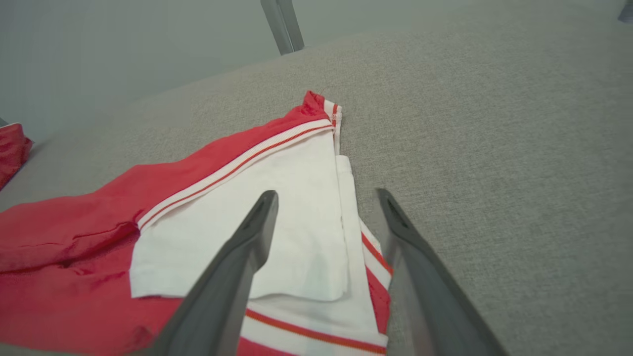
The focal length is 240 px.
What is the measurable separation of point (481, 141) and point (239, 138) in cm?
20.4

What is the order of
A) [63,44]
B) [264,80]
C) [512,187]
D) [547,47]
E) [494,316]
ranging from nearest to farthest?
1. [494,316]
2. [512,187]
3. [547,47]
4. [264,80]
5. [63,44]

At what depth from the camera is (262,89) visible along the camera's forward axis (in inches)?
11.97

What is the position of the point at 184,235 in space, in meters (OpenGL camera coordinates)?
(-0.101, -0.044, -0.186)

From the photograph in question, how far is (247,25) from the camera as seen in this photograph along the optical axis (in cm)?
60.4

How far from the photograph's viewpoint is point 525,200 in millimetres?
147

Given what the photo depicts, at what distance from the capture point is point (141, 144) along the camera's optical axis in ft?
0.979

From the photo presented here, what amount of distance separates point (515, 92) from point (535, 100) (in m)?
0.016

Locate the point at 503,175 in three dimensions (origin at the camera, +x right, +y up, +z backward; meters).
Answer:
(0.124, 0.002, -0.158)

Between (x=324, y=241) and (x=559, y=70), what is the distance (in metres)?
0.255

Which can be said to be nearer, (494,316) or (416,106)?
(494,316)

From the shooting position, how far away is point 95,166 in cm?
30.1

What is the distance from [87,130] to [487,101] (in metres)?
0.558

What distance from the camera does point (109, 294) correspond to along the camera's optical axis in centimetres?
17.1

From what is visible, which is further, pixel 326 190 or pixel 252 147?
pixel 252 147

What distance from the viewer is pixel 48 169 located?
33.9 centimetres

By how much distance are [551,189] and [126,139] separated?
44.1 centimetres

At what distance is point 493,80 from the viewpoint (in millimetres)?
213

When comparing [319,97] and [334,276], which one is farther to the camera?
[319,97]

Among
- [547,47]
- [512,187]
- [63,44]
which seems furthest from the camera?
[63,44]

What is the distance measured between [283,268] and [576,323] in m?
0.154

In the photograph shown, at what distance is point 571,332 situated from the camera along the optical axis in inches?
4.29

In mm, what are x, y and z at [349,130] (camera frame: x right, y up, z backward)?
(29, 41, -214)
